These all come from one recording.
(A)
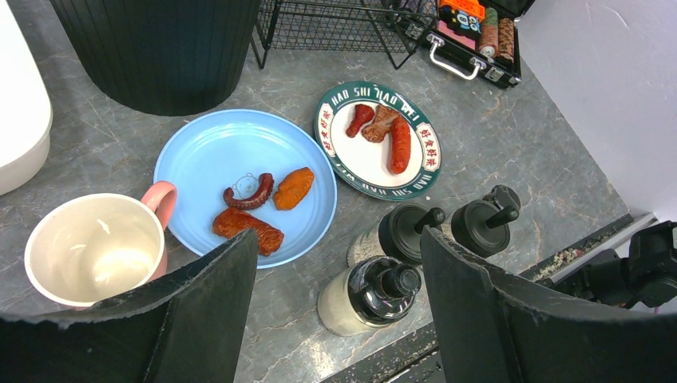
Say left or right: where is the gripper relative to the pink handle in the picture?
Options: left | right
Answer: right
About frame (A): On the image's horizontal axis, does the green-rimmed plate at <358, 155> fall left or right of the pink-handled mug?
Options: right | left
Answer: right
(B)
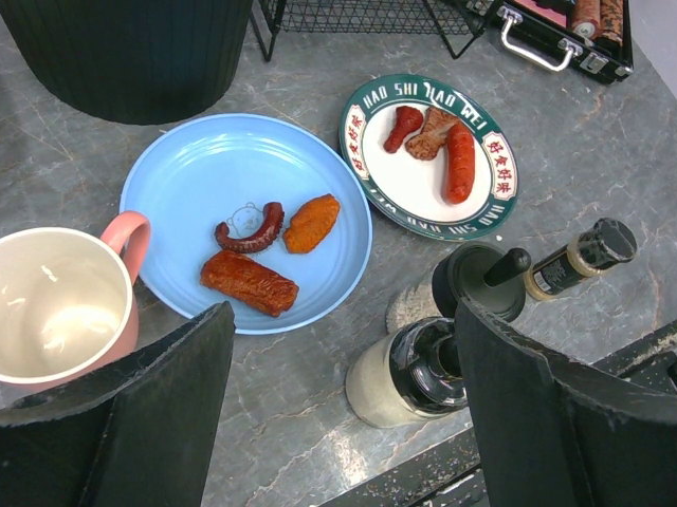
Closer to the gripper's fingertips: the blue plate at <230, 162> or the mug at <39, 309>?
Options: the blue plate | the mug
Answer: the mug
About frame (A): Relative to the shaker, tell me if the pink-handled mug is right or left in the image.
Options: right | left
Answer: left
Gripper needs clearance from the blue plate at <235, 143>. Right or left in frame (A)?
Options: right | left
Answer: right
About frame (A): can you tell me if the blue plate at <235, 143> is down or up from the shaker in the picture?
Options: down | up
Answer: up
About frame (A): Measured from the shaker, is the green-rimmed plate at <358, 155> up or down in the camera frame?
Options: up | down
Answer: up
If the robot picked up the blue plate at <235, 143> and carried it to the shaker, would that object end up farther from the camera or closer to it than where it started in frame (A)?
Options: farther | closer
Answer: closer
